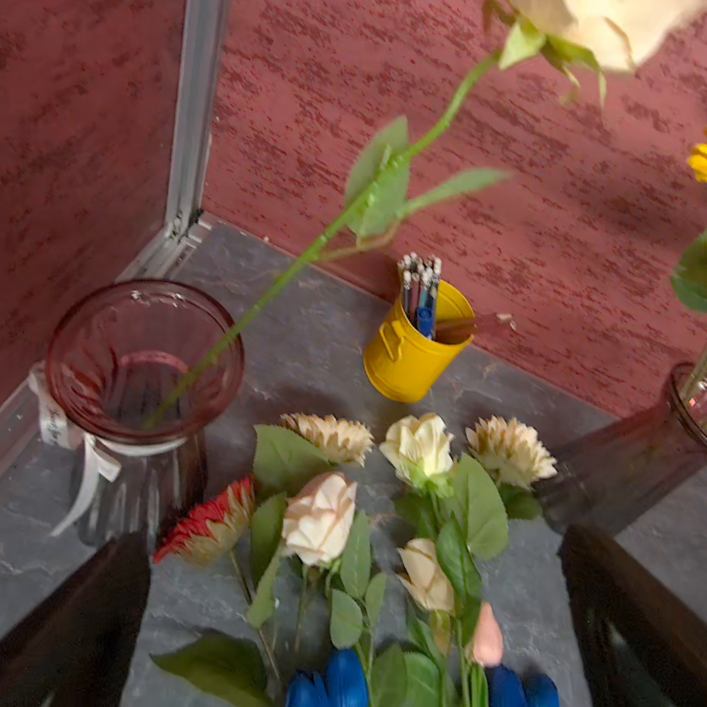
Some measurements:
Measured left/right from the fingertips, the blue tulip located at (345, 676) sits 0.8 cm to the left.
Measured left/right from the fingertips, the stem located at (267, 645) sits 6.9 cm to the left.
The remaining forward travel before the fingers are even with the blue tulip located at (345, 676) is 12.3 cm.
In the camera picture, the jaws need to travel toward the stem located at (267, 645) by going down.
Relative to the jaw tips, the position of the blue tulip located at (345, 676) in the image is lower.
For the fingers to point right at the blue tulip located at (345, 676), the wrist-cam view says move down.
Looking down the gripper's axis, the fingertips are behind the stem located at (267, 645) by 14.4 cm.
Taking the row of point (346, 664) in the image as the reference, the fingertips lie above it.
